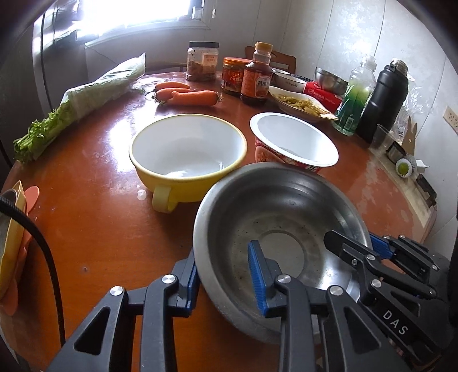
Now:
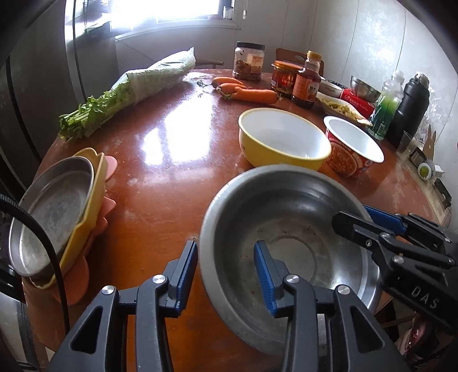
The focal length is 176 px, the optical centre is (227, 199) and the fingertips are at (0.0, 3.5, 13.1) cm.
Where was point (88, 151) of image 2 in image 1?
[18, 184]
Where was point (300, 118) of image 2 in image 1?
[223, 122]
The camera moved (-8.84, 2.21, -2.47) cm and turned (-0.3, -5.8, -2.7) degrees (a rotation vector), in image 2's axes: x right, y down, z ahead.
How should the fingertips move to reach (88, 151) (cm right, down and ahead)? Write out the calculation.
In image 1: (18, 184)
Lens distortion: too large to triangulate
Depth ≈ 13.2 cm
Right of the camera ≈ -14.1 cm
Down from the camera ≈ -4.9 cm
From the fingertips = (right, down, depth) - fingertips = (-14.1, -4.9, 13.2) - (0.0, 3.5, 13.1) = (-14.1, -8.4, 0.1) cm
Between the fingers? no
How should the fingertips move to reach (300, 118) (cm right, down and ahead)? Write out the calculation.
In image 1: (223, 122)
Lens distortion: too large to triangulate
Depth ≈ 21.2 cm
Right of the camera ≈ 10.2 cm
Down from the camera ≈ -11.4 cm
From the fingertips = (right, down, depth) - fingertips = (10.2, -11.4, 21.2) - (0.0, 3.5, 13.1) = (10.2, -14.9, 8.1) cm
Between the fingers? no
